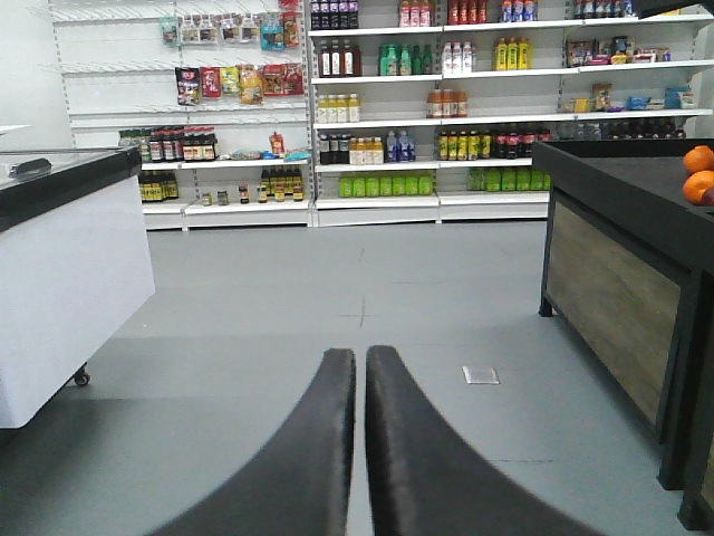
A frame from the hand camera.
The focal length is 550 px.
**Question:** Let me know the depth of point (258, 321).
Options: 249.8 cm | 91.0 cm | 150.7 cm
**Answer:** 249.8 cm

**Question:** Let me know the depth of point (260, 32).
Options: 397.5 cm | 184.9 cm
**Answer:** 397.5 cm

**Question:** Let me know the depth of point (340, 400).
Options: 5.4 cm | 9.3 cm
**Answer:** 9.3 cm

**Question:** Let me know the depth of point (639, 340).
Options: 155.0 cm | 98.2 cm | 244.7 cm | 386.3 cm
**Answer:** 155.0 cm

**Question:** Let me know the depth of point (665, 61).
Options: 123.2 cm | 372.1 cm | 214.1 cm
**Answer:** 372.1 cm

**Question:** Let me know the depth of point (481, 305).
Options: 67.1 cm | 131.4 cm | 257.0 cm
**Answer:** 257.0 cm

